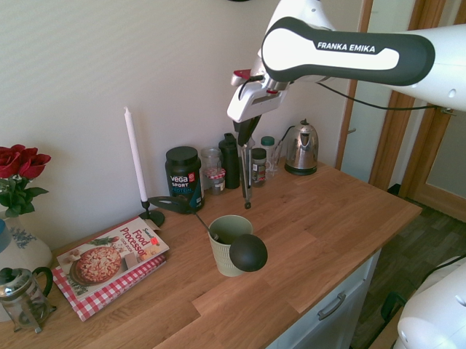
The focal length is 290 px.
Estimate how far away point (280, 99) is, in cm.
72.5
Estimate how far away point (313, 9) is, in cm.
52.2
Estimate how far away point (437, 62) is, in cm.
36.3
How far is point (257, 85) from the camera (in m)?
0.607
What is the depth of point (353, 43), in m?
0.399
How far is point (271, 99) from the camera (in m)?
0.682
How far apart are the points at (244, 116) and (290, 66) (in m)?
0.182
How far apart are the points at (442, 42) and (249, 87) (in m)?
0.323
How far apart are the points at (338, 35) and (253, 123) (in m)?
0.319
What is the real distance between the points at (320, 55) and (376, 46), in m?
0.078
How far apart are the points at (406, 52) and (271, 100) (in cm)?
34.7
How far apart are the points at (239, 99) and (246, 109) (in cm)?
2.7
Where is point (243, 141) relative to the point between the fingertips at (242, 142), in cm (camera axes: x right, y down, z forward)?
0.3, 0.0, -1.5
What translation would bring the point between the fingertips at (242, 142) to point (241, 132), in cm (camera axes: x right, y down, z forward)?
-0.3, -2.1, -2.4
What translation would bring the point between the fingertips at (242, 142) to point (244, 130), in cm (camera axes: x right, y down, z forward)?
0.4, -2.5, -3.4
